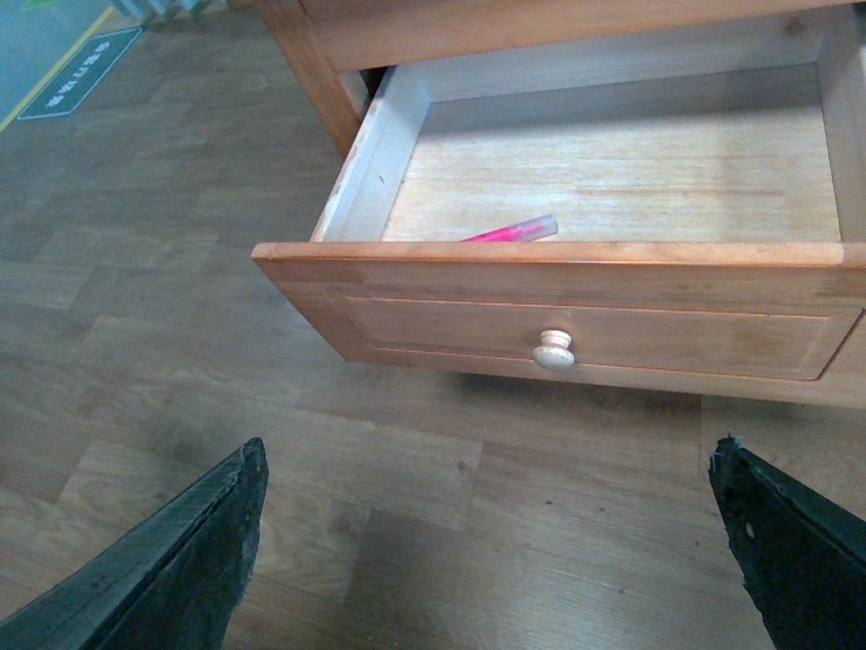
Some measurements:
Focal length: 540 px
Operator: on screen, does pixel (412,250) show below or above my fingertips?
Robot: above
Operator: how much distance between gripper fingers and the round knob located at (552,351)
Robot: 22.1 cm
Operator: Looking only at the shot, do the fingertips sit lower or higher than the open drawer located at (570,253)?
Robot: lower
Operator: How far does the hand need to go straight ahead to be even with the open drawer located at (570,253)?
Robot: 17.0 cm
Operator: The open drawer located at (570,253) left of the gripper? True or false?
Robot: false
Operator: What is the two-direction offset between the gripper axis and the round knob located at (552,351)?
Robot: right by 6.0 cm, then down by 9.7 cm
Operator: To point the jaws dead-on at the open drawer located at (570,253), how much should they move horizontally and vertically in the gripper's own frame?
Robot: right by 5.8 cm, then down by 2.9 cm
